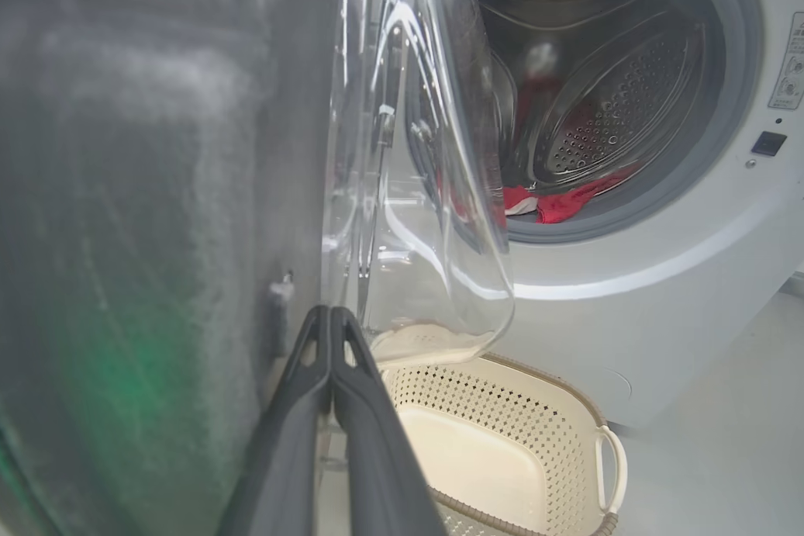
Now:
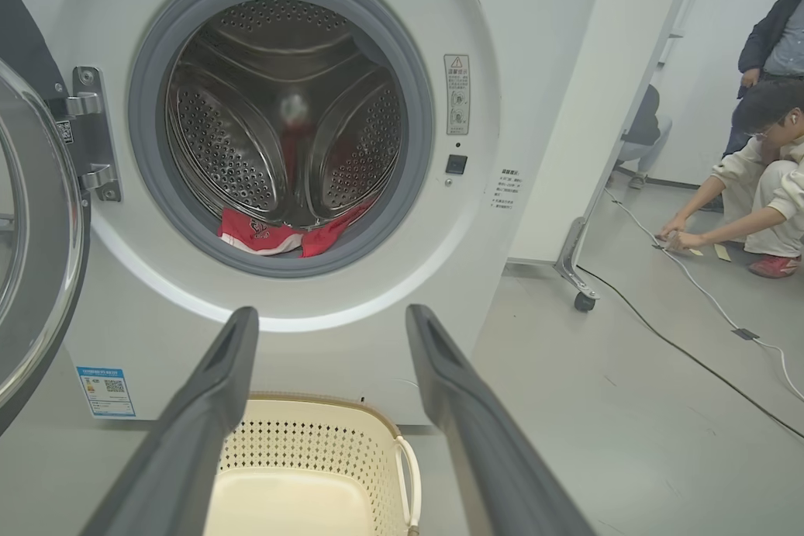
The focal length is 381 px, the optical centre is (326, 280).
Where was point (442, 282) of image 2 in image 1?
[705, 277]
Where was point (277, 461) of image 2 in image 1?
[457, 410]
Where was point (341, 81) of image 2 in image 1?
[607, 29]
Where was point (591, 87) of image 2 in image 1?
out of view
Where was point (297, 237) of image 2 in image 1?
[533, 201]
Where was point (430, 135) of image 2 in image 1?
[745, 105]
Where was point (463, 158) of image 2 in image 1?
[780, 137]
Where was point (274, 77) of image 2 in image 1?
[527, 22]
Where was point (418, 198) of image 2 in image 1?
[703, 177]
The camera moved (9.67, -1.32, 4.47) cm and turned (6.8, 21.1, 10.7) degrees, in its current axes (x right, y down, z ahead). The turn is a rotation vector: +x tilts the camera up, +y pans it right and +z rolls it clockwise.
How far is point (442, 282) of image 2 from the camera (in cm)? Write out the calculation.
Same point in image 1: (705, 277)
Lens distortion: too large to triangulate
Depth by eye ≈ 50.0 cm
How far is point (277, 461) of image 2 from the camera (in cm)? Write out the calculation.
Same point in image 1: (457, 410)
Lens distortion: small
With the camera's turn undone = (457, 410) rotated by (-6.8, -21.1, -10.7) degrees = (340, 439)
Shift in x = 340 − 277 = 63 px
Pixels from centre = 340 − 326 = 14 px
Depth = (focal length × move right − pixels from centre × move ahead) / shift = (381 × 9.67 − 14 × 4.47) / 63 = (3684.27 − 62.58) / 63 = 3621.69 / 63 = 57.5 cm
